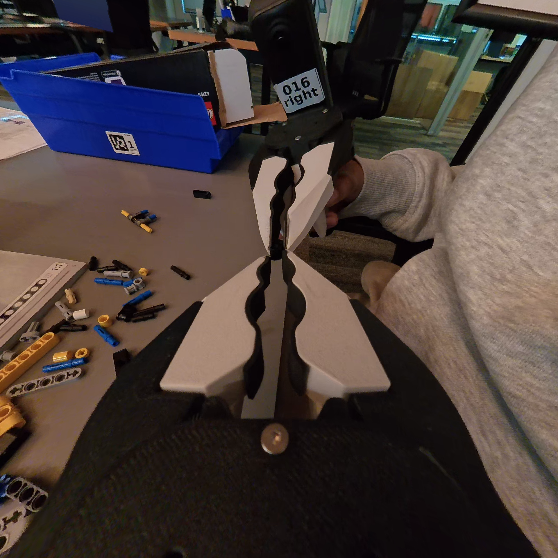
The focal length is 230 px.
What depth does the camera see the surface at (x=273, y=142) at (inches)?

8.4

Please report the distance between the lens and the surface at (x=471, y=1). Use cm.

39.3

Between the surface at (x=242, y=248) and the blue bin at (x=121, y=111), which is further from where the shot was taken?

blue bin at (x=121, y=111)

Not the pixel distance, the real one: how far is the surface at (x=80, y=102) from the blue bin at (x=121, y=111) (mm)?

53

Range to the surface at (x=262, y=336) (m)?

0.193

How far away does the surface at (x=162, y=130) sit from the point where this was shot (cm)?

32.8

